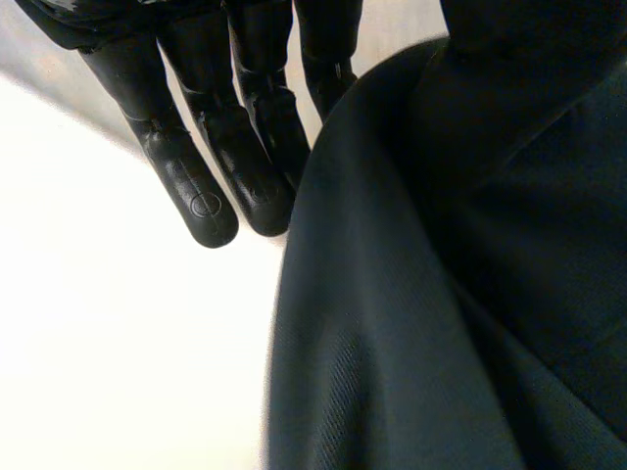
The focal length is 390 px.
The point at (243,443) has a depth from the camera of 52.5 cm.
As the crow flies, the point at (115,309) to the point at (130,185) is 21.3 cm.
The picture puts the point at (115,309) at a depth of 54.6 cm.
